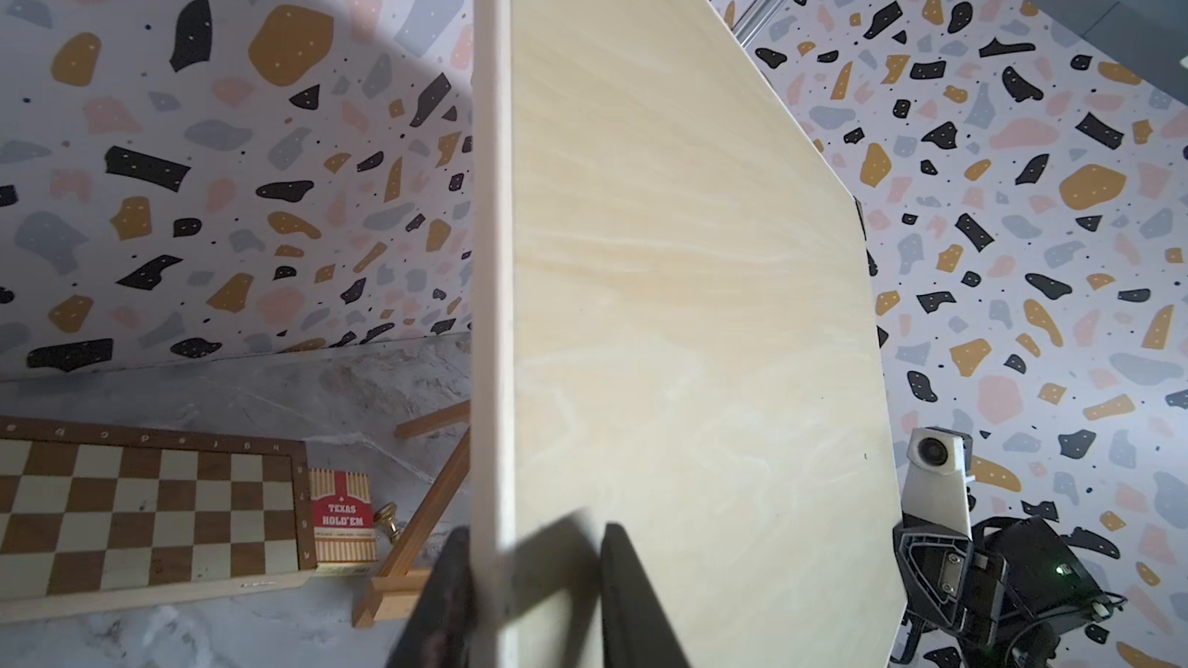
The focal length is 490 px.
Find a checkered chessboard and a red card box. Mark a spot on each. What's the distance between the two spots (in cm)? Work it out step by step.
Checkered chessboard: pixel (105, 516), depth: about 33.6 cm
Red card box: pixel (343, 519), depth: about 46.8 cm
Offset across the image: about 12.6 cm
Depth offset = 46.8 - 33.6 = 13.2 cm
Total distance = sqrt(offset across the image^2 + depth offset^2) = sqrt(12.6^2 + 13.2^2) = 18.2 cm
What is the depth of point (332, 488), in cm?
48.3
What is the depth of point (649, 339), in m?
0.114
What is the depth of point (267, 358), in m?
0.565
